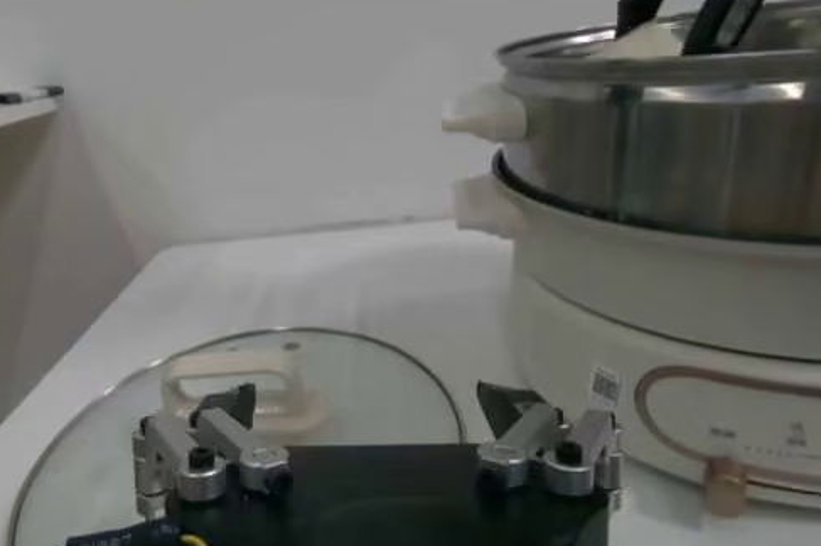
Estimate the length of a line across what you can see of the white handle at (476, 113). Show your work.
Physical span ≈ 4.7 cm
Edge pixels: (442, 113), (525, 113)
Span in the image = 525 - 442 = 83 px
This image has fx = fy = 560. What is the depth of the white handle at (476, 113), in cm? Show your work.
Depth = focal length · physical span / span in the image = 560 · 4.7 / 83 = 31.7 cm
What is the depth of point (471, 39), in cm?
61.9
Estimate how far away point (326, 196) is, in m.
0.70
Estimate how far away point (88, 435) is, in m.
0.39
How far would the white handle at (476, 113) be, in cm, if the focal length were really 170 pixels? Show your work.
Depth = focal length · physical span / span in the image = 170 · 4.7 / 83 = 9.6 cm
